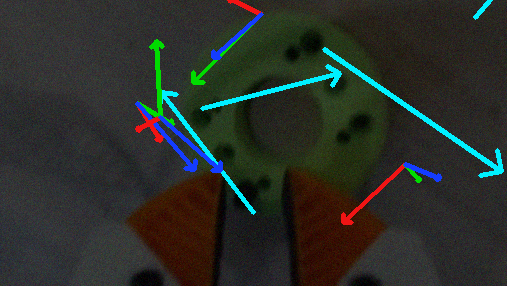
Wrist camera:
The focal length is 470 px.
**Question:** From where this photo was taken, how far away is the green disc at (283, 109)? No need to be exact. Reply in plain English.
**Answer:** Close to 218 millimeters.

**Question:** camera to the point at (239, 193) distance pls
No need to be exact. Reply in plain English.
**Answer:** That's 216 millimeters.

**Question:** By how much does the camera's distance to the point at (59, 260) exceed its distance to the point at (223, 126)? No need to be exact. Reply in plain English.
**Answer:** About 45 millimeters.

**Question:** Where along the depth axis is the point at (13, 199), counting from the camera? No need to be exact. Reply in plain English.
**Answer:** 262 millimeters from the camera.

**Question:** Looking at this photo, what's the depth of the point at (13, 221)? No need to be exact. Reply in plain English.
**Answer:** Somewhere near 265 millimeters.

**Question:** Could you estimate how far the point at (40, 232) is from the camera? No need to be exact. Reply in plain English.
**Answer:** Approximately 262 millimeters.

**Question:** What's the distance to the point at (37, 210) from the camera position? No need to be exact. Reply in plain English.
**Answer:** Looks like 259 millimeters.

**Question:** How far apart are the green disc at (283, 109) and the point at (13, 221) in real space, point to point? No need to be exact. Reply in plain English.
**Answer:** They're about 171 millimeters apart.

